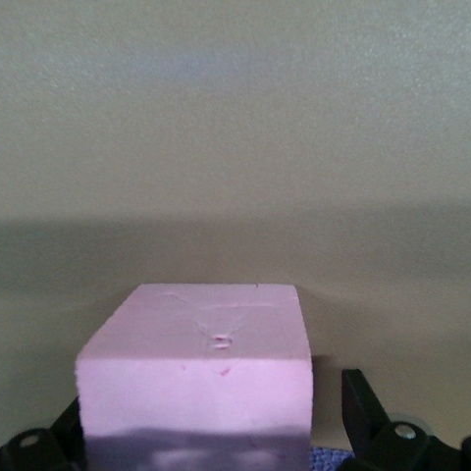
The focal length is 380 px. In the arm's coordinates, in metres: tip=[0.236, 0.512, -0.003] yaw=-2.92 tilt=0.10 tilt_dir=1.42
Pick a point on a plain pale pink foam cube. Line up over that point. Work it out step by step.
Plain pale pink foam cube: at (197, 382)
Going straight down, the gripper lands at: (231, 371)
Offset right in the picture ≈ -0.004 m
Offset up in the picture ≈ 0.034 m (measured parallel to the ground, though from here the point appears below the landing spot)
Picture right, in the arm's axes = (cos(yaw), sin(yaw)) = (cos(-2.92), sin(-2.92)) = (-0.976, -0.220)
Picture up, in the arm's axes = (-sin(yaw), cos(yaw)) = (0.220, -0.976)
Move = offset right × picture right + offset up × picture up = -0.004 × (-0.976, -0.220) + 0.034 × (0.220, -0.976) = (0.011, -0.032) m
Goal = tip + move = (0.236, 0.512) + (0.011, -0.032) = (0.247, 0.480) m
Length of the move = √(0.011² + (-0.032)²) = 0.034 m
Lined up to begin with (within 0.02 m)? 0.034 ≥ 0.02, so no
